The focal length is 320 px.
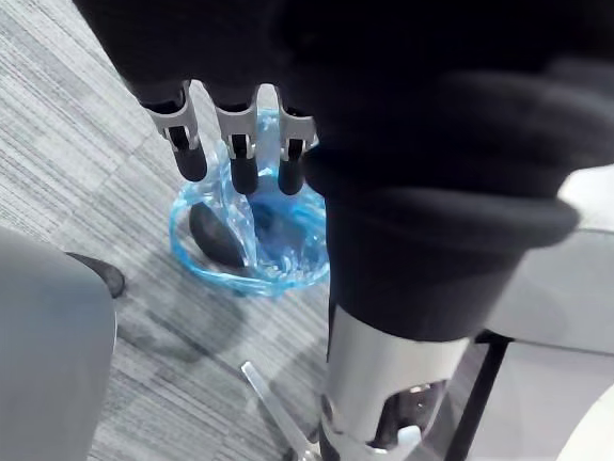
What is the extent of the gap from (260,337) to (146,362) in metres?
0.201

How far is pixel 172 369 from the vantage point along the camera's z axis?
55.3 centimetres

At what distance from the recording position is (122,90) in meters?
0.542

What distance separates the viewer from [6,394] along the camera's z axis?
104 mm

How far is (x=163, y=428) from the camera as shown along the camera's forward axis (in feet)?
1.770

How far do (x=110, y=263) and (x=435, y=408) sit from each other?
56.4cm

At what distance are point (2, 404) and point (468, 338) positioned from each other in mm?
143

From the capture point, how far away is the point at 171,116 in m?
0.135

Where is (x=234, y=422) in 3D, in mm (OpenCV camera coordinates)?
(-137, 360, 596)

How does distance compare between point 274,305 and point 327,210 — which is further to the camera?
point 274,305

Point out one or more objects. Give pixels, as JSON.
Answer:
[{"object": "bin", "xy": [265, 257]}]

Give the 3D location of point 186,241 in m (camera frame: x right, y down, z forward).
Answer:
(-0.219, 0.021, 0.578)

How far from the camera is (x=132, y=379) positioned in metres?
0.523

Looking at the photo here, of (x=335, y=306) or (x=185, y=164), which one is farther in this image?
(x=185, y=164)

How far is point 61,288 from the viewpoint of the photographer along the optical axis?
5.48 inches

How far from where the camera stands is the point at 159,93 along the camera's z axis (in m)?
0.102

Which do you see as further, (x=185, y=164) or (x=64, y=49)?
(x=64, y=49)

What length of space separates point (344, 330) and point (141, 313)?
55.9 cm
